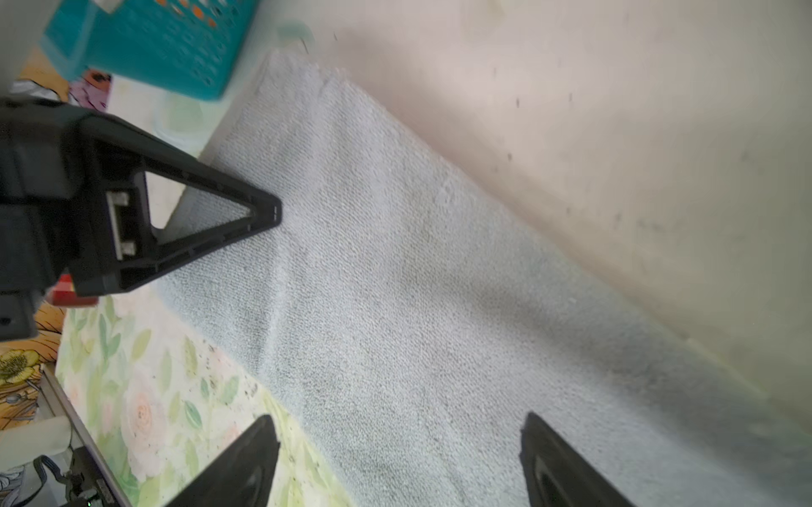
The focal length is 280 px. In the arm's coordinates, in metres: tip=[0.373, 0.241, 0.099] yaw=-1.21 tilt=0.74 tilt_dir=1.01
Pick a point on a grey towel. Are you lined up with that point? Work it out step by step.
Grey towel: at (412, 319)
Where the gripper would land, going straight down: (454, 380)
Gap right in the picture ~ -0.021 m
Gap up in the picture ~ 0.029 m
Picture right, in the arm's axes = (cos(yaw), sin(yaw)) = (cos(-1.21), sin(-1.21)) = (0.353, -0.936)
Picture up, in the arm's axes = (-sin(yaw), cos(yaw)) = (0.936, 0.353)
Move = gap right * picture right + gap up * picture up = -0.021 * (0.353, -0.936) + 0.029 * (0.936, 0.353) = (0.020, 0.030) m
Target = tip + move = (0.373, 0.241) + (0.020, 0.030) = (0.393, 0.271) m
Distance to move = sqrt(0.020**2 + 0.030**2) = 0.036 m
Lined up (within 0.02 m)? 0.036 >= 0.02, so no
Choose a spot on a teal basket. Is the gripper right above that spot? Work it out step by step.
Teal basket: at (167, 43)
Where the gripper would land, going straight down: (454, 380)
Gap right in the picture ~ -0.226 m
Gap up in the picture ~ 0.240 m
Picture right, in the arm's axes = (cos(yaw), sin(yaw)) = (cos(-1.21), sin(-1.21)) = (0.353, -0.936)
Picture up, in the arm's axes = (-sin(yaw), cos(yaw)) = (0.936, 0.353)
Move = gap right * picture right + gap up * picture up = -0.226 * (0.353, -0.936) + 0.240 * (0.936, 0.353) = (0.145, 0.296) m
Target = tip + move = (0.373, 0.241) + (0.145, 0.296) = (0.518, 0.537) m
Distance to move = sqrt(0.145**2 + 0.296**2) = 0.330 m
Lined up (within 0.02 m)? 0.330 >= 0.02, so no
